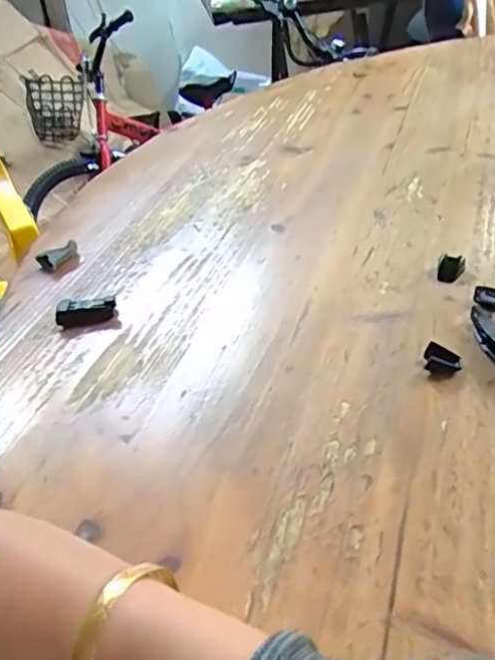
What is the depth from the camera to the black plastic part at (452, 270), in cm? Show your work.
Opposite edges: (447, 254), (447, 283)
Real span across the line of sight ~ 2.2 cm
Span in pixels = 283 - 254 = 29 px
Focal length ~ 630 px
Depth = focal length * real span / span in pixels = 630 * 2.2 / 29 = 47.8 cm
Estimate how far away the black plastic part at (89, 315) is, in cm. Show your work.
Opposite edges: (55, 314), (115, 310)
Real span across the line of sight ~ 4.7 cm
Span in pixels = sqrt((115 - 55)**2 + (314 - 310)**2) = 60 px
Depth = focal length * real span / span in pixels = 630 * 4.7 / 60 = 49.4 cm
